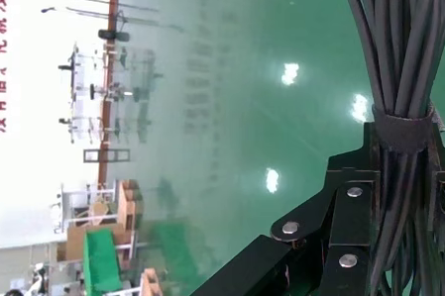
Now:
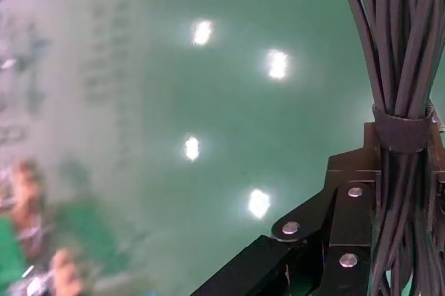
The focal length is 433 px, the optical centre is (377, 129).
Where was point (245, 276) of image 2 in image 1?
on the gripper
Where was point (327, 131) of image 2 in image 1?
out of view
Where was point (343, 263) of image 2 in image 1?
on the gripper
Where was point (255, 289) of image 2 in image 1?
on the gripper
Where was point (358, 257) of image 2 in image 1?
on the gripper
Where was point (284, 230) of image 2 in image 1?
on the gripper
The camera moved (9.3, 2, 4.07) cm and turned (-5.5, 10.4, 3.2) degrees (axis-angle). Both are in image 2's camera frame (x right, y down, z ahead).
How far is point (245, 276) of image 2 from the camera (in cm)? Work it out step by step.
Same point in image 1: it moves with the camera, so can't triangulate
Depth ≈ 9.1 cm
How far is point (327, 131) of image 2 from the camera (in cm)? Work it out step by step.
Same point in image 1: out of view, so can't triangulate
Depth ≈ 52.7 cm
